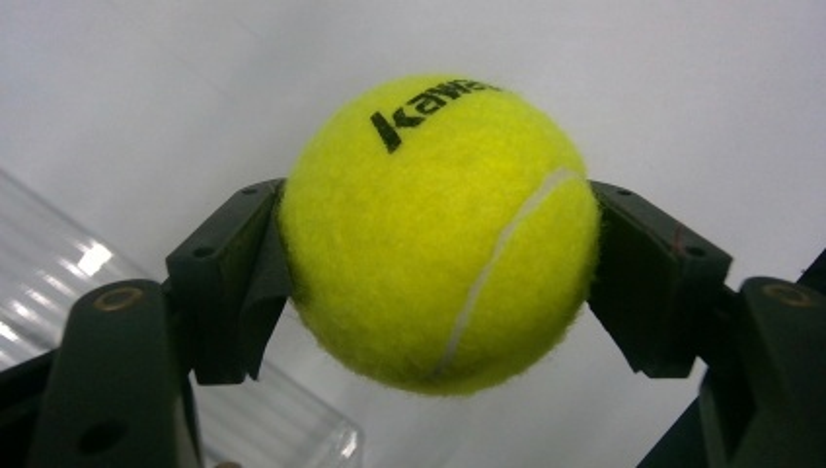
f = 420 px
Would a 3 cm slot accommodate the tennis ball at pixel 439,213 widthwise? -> no
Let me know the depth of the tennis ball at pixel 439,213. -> approximately 6.0 cm
